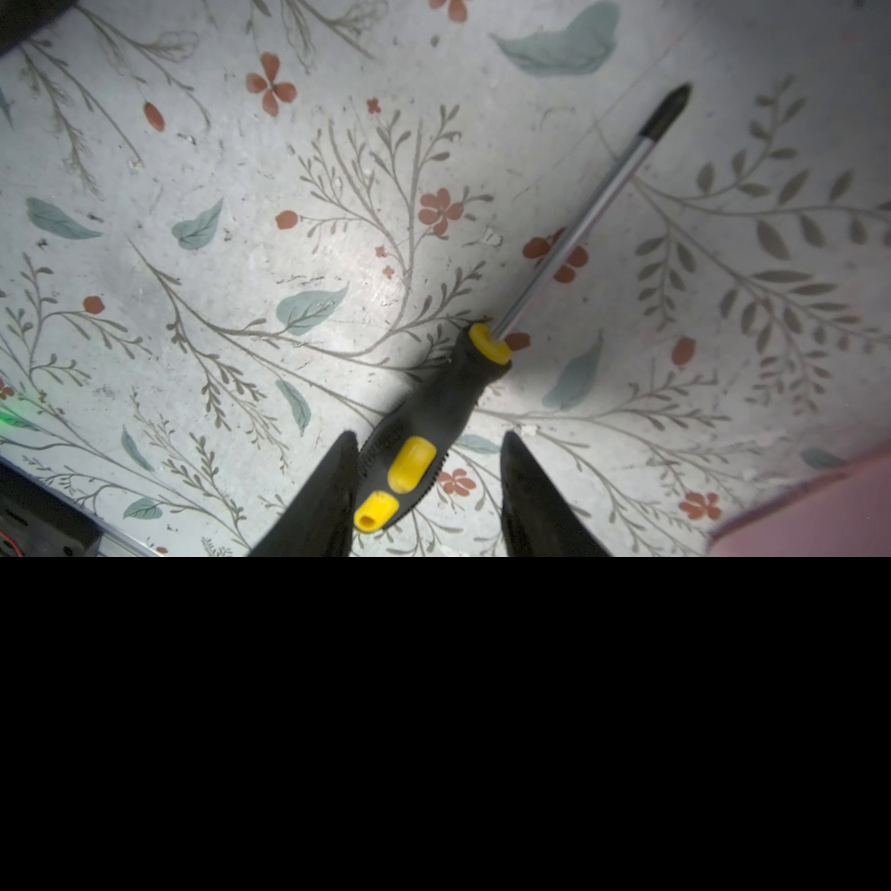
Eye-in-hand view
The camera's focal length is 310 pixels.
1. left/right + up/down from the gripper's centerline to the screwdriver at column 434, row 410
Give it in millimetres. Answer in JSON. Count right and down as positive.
{"right_mm": 3, "down_mm": -9}
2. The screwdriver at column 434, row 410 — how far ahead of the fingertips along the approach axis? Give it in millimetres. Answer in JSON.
{"answer_mm": 6}
